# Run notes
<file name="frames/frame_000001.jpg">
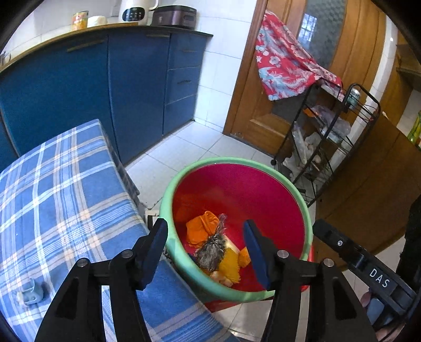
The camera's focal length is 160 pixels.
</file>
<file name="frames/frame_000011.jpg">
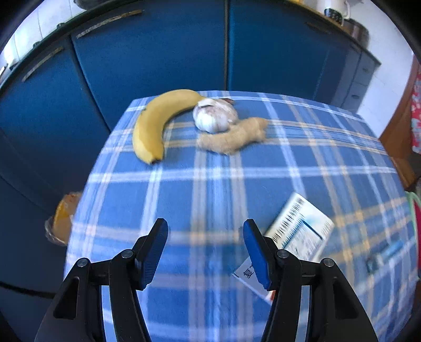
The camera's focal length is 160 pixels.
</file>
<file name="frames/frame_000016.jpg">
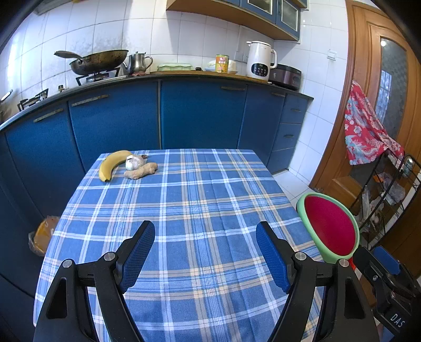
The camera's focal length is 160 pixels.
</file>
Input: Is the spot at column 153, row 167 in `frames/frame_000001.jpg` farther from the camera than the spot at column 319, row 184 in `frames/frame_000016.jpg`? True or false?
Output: false
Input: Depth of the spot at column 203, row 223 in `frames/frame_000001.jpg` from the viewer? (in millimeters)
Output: 412 millimeters
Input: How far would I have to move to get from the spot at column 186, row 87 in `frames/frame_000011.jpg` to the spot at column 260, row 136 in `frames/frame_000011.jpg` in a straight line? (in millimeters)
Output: 330 millimeters
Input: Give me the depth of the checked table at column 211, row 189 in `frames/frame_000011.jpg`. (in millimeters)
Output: 159 millimeters
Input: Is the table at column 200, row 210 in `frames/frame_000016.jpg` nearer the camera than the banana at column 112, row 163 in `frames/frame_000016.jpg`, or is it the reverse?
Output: the table
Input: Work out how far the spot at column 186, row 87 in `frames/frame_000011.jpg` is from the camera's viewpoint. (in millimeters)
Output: 406 millimeters
